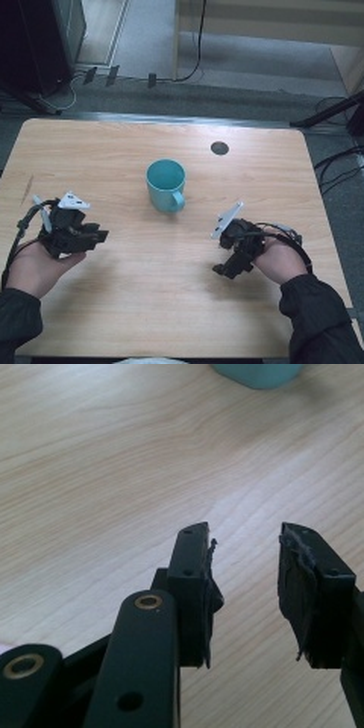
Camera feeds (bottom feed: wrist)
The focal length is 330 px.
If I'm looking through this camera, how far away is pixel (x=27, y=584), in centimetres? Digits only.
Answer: 17.1
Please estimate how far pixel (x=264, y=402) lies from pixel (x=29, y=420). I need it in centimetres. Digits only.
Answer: 14.8
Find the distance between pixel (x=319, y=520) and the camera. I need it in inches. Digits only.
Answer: 7.4
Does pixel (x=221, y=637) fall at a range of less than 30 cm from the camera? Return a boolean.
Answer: true
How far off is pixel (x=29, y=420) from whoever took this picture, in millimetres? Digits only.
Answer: 204
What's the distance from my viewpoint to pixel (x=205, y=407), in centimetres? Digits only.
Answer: 21.3
